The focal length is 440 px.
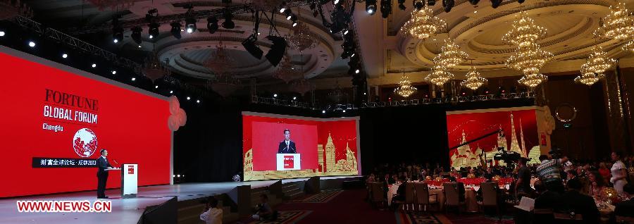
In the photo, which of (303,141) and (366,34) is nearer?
(366,34)

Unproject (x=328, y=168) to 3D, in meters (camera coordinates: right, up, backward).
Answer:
(0.51, -2.46, -19.41)

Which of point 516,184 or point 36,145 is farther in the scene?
point 36,145

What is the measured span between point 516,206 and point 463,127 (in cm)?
1424

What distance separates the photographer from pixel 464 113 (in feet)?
59.4

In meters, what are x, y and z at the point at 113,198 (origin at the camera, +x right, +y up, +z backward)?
(-4.22, -1.78, -9.13)

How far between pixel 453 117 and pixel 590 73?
612cm

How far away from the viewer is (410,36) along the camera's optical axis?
13430mm

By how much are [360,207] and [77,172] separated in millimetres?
7094

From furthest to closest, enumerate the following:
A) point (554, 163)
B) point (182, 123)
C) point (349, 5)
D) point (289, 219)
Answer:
1. point (182, 123)
2. point (349, 5)
3. point (289, 219)
4. point (554, 163)

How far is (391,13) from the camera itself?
12.2 metres

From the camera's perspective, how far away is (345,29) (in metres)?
11.0

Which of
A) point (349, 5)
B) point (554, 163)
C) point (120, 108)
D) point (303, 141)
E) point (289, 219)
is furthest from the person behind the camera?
point (303, 141)

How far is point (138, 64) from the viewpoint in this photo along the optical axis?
1285 cm

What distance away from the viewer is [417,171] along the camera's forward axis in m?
14.9

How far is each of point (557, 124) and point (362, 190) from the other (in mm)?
9642

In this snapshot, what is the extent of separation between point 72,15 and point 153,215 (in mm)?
7329

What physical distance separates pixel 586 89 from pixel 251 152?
48.6 ft

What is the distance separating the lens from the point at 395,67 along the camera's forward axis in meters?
19.7

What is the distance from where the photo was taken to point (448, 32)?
1361 centimetres

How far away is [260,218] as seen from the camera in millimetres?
8414

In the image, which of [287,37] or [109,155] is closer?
[287,37]

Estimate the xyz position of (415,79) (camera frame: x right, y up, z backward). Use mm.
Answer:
(4559, 1509, -20344)
